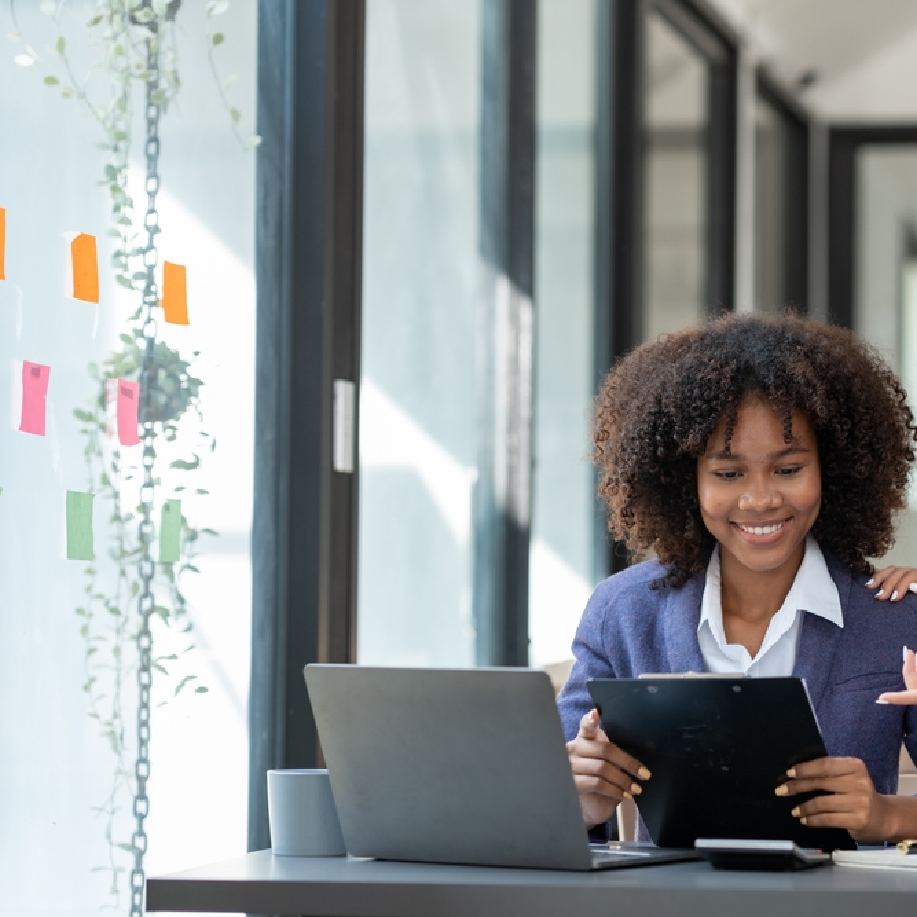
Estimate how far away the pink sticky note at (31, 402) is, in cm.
382.1
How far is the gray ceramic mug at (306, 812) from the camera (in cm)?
349.9
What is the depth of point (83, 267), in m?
3.909
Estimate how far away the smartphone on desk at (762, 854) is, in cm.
335.3
